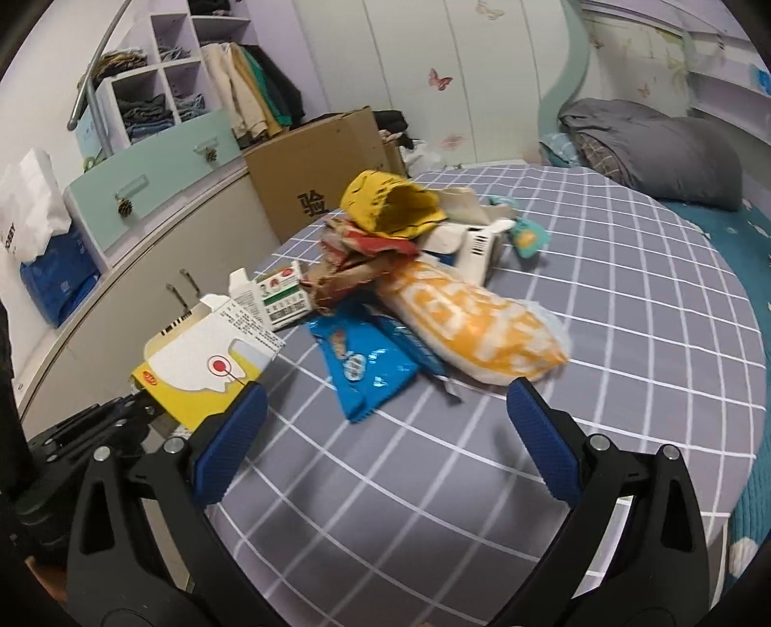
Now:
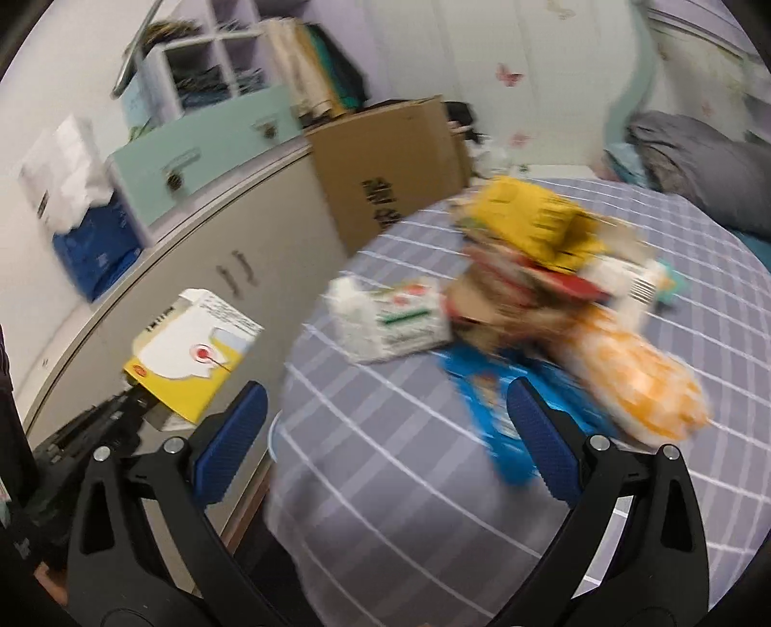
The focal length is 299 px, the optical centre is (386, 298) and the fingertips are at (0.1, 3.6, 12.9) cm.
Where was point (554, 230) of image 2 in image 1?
[378, 206]
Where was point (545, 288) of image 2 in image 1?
[355, 249]
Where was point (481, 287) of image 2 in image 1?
[324, 260]
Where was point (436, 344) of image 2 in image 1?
[303, 313]
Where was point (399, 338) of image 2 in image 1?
[275, 312]
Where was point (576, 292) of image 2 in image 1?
[372, 247]
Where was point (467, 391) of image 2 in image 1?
[327, 348]
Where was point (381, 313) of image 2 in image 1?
[263, 294]
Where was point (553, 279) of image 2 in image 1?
[359, 241]
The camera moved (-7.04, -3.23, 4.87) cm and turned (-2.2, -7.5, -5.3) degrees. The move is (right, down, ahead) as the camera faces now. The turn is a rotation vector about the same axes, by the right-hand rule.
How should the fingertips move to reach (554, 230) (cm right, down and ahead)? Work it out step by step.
Same point in image 1: (378, 206)
Lens distortion: too large to triangulate
Depth by eye ~ 15.3 cm
Right of the camera ~ 9.9 cm
Down from the camera ~ -4.0 cm
From the fingertips = (right, down, depth) - fingertips = (9.9, -4.0, 15.3) - (0.1, 3.6, 12.9) = (9.8, -7.6, 2.4) cm
Would the fingertips close on that exact spot? no
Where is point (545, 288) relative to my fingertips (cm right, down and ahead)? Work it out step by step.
Same point in image 1: (355, 249)
Lens distortion: too large to triangulate
Depth by eye ~ 13.5 cm
Right of the camera ~ 8.0 cm
Down from the camera ~ -0.5 cm
From the fingertips = (right, down, depth) - fingertips = (8.0, -0.5, 13.5) - (0.1, 3.6, 12.9) = (7.9, -4.1, 0.6) cm
Would the fingertips close on that exact spot? no
